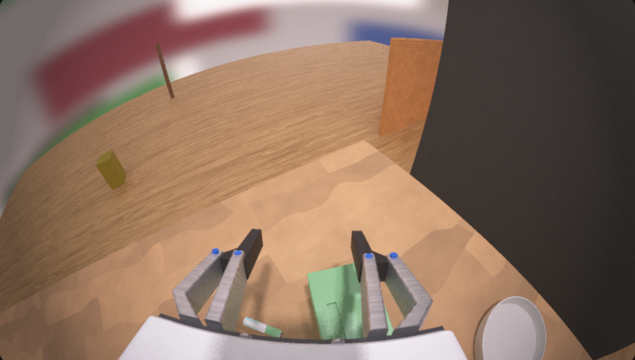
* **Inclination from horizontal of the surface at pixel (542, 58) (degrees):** 90
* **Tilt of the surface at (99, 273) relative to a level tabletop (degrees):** 0
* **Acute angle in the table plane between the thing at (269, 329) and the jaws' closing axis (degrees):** 16
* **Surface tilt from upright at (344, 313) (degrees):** 89
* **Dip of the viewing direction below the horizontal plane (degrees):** 44
